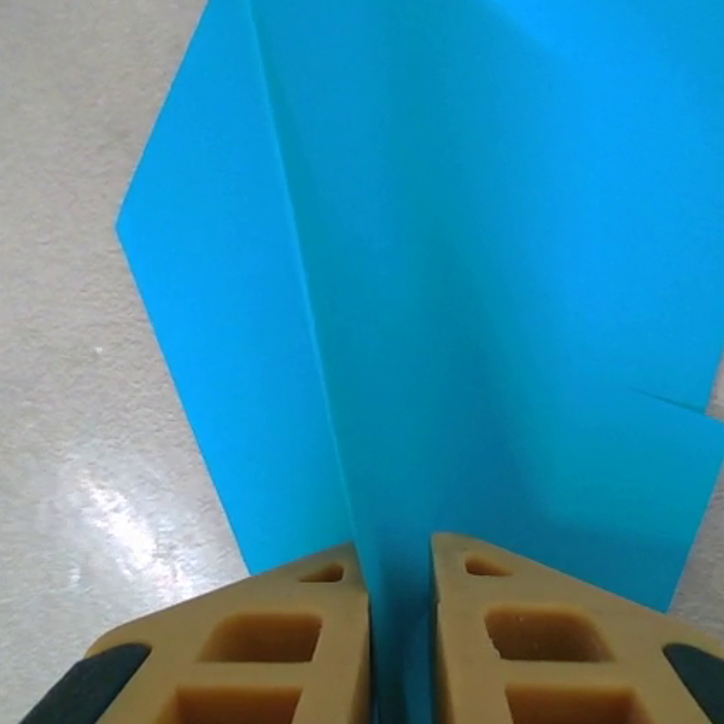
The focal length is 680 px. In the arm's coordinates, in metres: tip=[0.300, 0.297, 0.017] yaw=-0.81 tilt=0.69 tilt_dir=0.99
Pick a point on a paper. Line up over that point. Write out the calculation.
Paper: pixel (545, 223)
Where the gripper would land: (406, 567)
Error right in the image ≈ 0.020 m
Error up in the image ≈ 0.049 m
Image right, in the arm's axes = (cos(yaw), sin(yaw)) = (cos(-0.81), sin(-0.81)) = (0.689, -0.724)
Image up, in the arm's axes = (-sin(yaw), cos(yaw)) = (0.724, 0.689)
Move = error right * image right + error up * image up = 0.020 * (0.689, -0.724) + 0.049 * (0.724, 0.689) = (0.049, 0.019) m
Target = tip + move = (0.300, 0.297) + (0.049, 0.019) = (0.349, 0.316) m
Length of the move = sqrt(0.049^2 + 0.019^2) = 0.053 m
Already lined up (within 0.02 m)? 0.053 >= 0.02, so no
